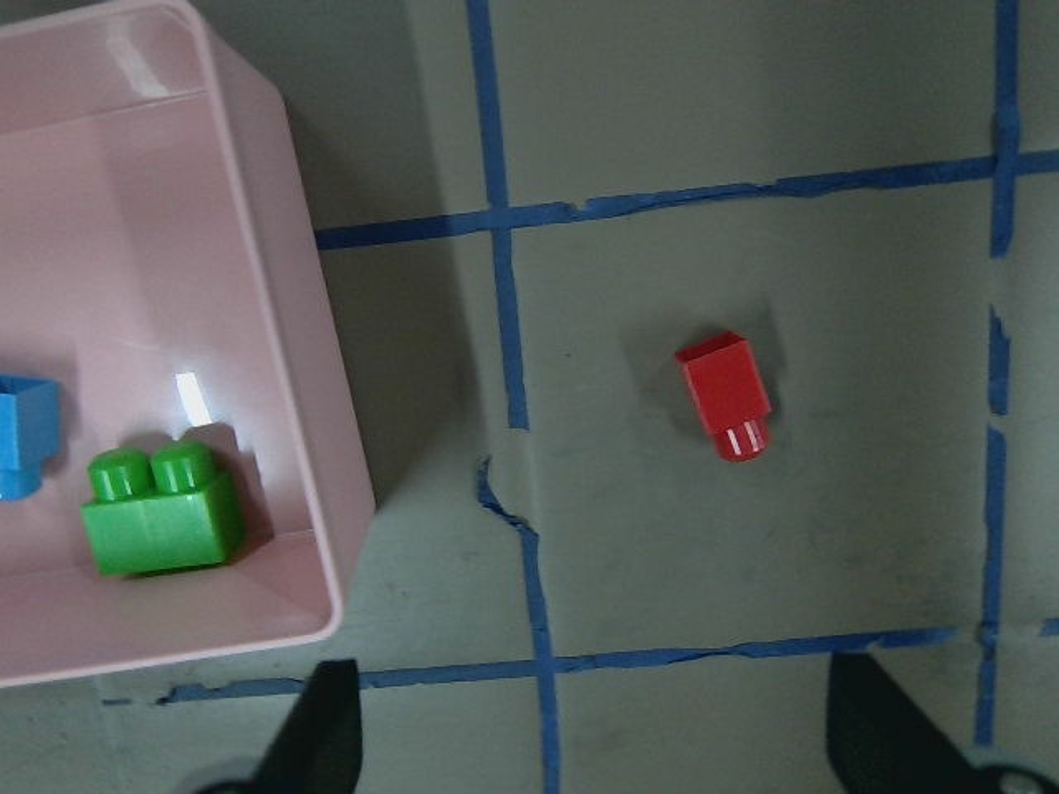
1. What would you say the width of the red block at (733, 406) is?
3.1 centimetres
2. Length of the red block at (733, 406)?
5.9 centimetres
